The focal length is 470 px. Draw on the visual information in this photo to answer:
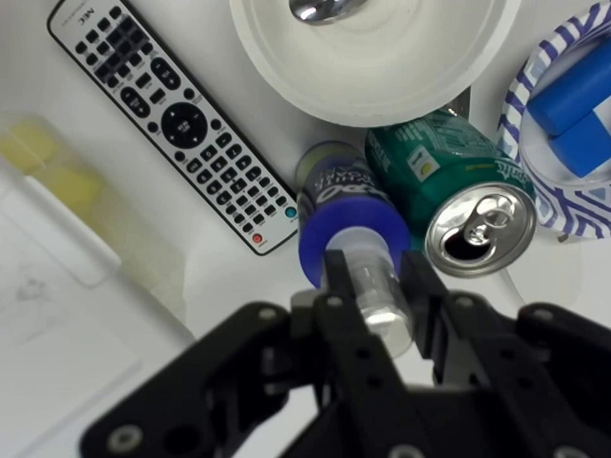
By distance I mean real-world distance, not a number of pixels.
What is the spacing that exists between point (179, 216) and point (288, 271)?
0.300 feet

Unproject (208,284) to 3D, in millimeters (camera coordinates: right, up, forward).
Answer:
(-75, -43, 358)

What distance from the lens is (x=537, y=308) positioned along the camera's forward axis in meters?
0.125

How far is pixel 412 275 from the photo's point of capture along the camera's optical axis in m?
0.154

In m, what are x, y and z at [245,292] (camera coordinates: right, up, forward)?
(-0.047, -0.049, 0.362)

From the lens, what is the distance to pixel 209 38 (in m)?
0.297

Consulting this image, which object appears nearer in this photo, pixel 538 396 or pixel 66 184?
pixel 538 396

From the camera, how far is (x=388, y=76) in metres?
0.284

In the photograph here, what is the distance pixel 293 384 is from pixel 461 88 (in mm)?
201

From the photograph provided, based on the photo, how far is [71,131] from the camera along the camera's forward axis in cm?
31.5

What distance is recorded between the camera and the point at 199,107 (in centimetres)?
29.3

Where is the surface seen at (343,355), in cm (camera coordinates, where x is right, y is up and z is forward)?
(0.8, -2.6, 9.7)

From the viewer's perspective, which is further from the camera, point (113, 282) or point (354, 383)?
point (113, 282)

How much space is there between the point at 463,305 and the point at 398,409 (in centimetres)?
5.5

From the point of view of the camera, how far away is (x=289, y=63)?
26.9 cm

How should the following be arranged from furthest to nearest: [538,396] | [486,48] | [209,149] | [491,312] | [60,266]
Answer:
[209,149], [486,48], [60,266], [491,312], [538,396]

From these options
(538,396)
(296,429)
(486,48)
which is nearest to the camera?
(538,396)

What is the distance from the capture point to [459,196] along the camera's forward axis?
0.213 meters

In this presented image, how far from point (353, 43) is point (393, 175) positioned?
0.315ft

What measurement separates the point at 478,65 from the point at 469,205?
0.086 meters

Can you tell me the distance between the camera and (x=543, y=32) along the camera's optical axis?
0.301 m

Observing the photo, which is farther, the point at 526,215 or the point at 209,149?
the point at 209,149

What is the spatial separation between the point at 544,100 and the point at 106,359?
0.998 feet
